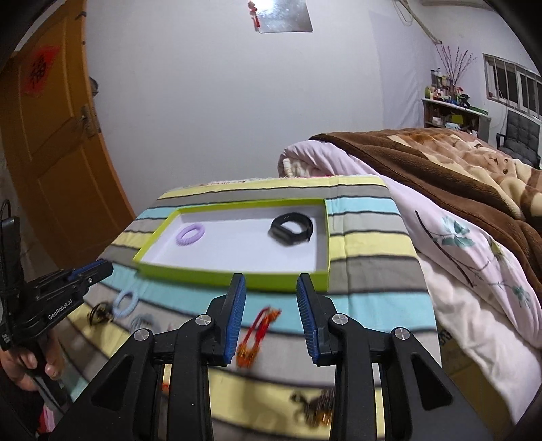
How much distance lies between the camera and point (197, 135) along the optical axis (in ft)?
3.897

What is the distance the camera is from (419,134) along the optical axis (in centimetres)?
69.6

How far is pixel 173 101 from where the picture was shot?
102.0 cm

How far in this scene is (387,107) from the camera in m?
1.424

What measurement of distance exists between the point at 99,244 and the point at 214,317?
4.715ft

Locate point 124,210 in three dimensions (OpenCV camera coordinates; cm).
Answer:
(-79.9, -9.3, 95.0)

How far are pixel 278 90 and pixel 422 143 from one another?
3.136 ft

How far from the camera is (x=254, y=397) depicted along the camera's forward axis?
13.8cm

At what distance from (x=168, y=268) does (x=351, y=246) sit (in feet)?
0.806

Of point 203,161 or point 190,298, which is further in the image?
point 203,161

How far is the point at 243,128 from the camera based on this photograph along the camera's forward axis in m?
1.250

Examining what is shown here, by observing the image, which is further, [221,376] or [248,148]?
[248,148]

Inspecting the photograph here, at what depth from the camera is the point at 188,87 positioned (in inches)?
39.31

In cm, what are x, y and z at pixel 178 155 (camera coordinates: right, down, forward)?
(-59.7, -47.0, 122.0)

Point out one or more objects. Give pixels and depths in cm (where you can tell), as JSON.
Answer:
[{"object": "green-rimmed white tray", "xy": [234, 273]}, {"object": "dark hair clip", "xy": [99, 313], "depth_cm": 22.0}, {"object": "red beaded bracelet", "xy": [258, 331]}, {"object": "orange door", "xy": [50, 135]}, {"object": "pale blue coil tie", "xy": [125, 303]}, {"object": "purple coil hair tie", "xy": [191, 233]}]

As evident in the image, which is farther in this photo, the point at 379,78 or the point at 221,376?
the point at 379,78

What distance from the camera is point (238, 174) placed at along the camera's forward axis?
4.623ft

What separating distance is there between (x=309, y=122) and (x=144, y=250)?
139.9 cm
